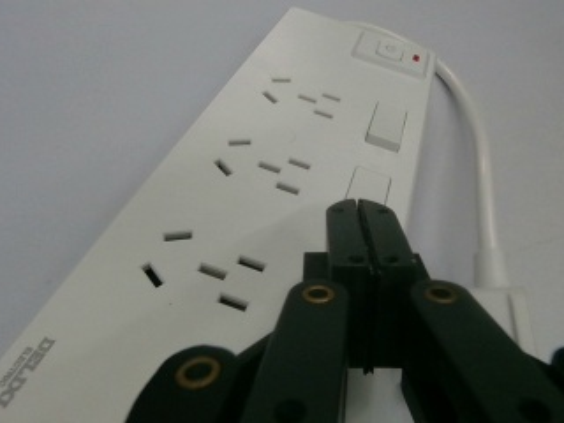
depth order pixel (330, 258) vs the rocker switch located at (369, 187) - farther - The rocker switch located at (369, 187).
camera range to pixel (97, 23) - 0.222 m.
pixel (120, 89) depth (from camera) - 0.190 m.
depth to pixel (198, 342) - 0.097 m.
pixel (201, 270) range from camera - 0.111 m.
